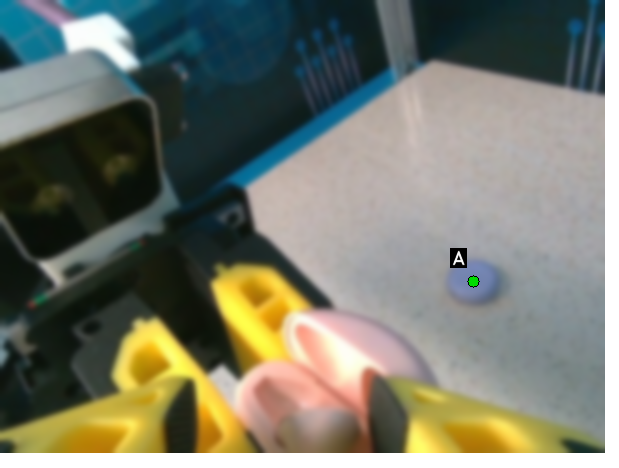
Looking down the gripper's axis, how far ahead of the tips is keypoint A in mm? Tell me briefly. Close to 289 mm.
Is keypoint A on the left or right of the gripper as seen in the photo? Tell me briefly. Should be right.
